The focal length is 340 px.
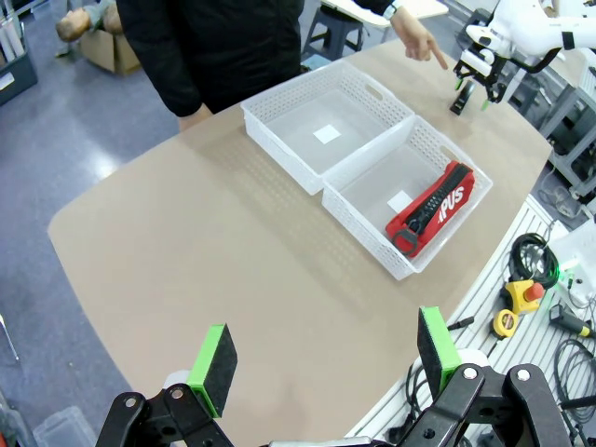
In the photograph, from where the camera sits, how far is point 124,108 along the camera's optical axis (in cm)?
183.4

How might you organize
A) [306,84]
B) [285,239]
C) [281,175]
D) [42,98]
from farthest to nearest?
[42,98], [306,84], [281,175], [285,239]

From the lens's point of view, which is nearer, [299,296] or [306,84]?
[299,296]

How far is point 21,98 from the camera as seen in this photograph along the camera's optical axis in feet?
5.92

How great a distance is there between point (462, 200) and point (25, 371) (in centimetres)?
178.2

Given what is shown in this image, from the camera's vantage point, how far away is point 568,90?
6.656 feet

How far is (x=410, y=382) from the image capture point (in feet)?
1.92

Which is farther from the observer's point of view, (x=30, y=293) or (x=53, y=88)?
(x=53, y=88)

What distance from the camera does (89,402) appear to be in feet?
3.57

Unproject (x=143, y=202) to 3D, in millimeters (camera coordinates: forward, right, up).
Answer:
(551, -275, 47)

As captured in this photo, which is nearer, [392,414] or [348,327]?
[348,327]

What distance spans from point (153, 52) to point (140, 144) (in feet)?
4.41

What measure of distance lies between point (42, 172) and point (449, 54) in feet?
11.01

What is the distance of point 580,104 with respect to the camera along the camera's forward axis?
2.15 meters

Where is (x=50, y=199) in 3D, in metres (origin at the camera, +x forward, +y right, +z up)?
(1.485, -1.359, 0.161)

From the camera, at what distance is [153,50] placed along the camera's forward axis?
53.6 centimetres

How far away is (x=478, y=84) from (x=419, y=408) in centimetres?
93.0

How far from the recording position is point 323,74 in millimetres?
684

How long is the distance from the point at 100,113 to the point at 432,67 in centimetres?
191.8

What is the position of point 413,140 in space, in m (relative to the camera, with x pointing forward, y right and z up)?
(0.684, 0.245, 0.192)

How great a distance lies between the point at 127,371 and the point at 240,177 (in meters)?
0.38

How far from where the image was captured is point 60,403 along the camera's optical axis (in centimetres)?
105.2

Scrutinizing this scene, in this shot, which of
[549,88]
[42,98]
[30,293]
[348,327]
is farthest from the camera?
[549,88]
